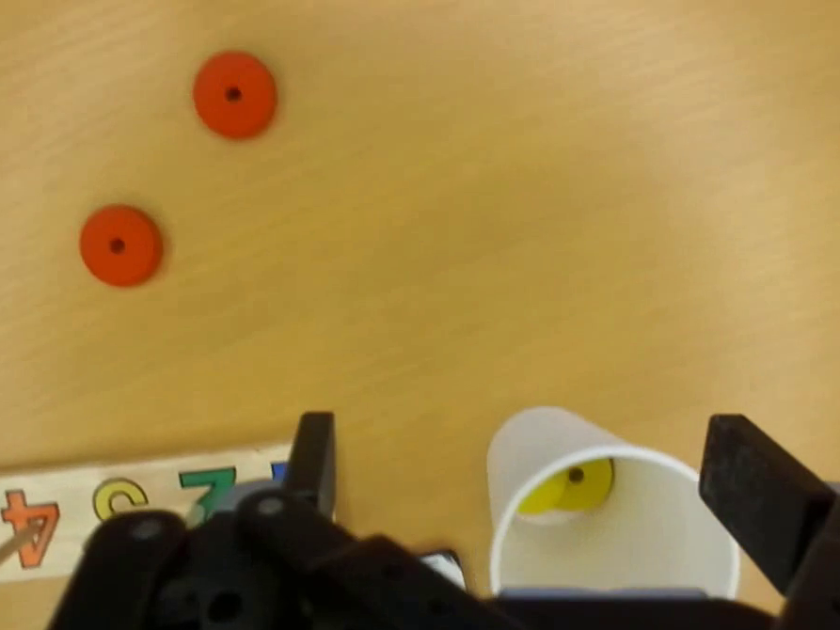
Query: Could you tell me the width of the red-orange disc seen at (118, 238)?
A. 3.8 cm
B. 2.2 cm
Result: A
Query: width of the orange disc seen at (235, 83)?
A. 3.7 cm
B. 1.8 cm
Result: A
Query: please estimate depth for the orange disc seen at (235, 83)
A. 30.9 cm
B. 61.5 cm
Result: A
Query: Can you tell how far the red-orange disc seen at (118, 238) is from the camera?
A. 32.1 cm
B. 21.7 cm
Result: A
